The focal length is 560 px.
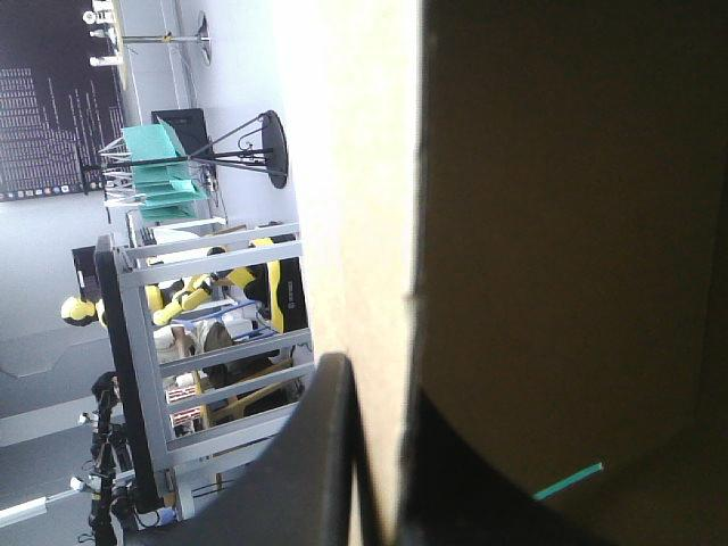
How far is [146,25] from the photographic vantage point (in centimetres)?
488.3

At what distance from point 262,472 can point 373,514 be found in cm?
2.4

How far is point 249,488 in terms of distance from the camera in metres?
0.070

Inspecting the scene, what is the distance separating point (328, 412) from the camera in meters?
0.090

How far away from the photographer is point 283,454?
0.079 metres

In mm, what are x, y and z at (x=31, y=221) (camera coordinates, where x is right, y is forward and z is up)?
(-2697, 4674, 196)

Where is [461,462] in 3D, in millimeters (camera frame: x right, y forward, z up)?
(14, 76, -29)

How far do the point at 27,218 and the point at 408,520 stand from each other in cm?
534.8

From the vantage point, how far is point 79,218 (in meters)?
4.844

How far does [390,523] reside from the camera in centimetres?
7.8

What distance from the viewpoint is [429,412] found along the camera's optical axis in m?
0.090

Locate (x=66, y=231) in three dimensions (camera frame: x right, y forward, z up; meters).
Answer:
(-2.480, 4.810, 0.115)

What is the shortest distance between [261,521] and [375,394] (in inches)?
1.17

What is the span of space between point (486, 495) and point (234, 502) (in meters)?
0.030

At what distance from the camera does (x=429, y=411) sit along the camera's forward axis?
91 millimetres

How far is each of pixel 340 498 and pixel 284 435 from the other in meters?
0.017

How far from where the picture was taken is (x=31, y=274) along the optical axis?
15.548 feet
